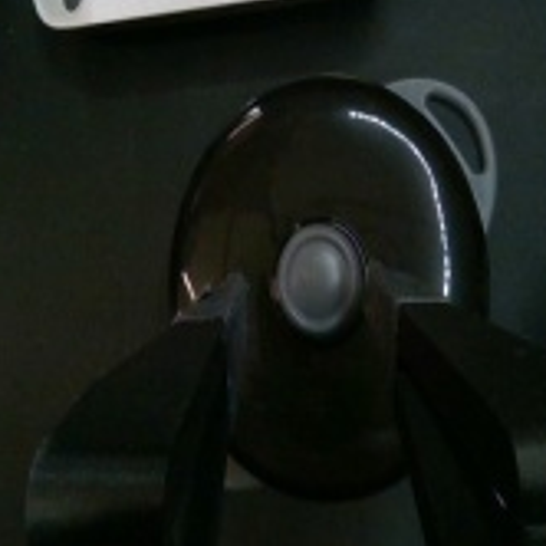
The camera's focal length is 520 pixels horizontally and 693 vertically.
Compute the depth difference, the point at (103,271) minus the point at (146,524). I need it in centimetres. Approx. 19.7 centimeters.
Which is at a greater distance from the camera, the point at (429,327) or the point at (521,235)? The point at (521,235).
camera to the point at (166,143) distance pls
I need it in centimetres. Approx. 26.6 centimeters.
How far into the scene is the point at (268,74), counting from the camera, in centimetres? Approx. 25.9 centimeters.
10 centimeters: is the point at (504,1) farther than that from the camera? Yep.
Find the real distance, not the image one, between the point at (504,1) and the point at (521,235). I need it in centimetres. Approx. 8.6 centimeters.
I'm wondering how far the point at (166,143) is from the point at (268,74). I need it in centimetres. Approx. 5.9 centimeters.
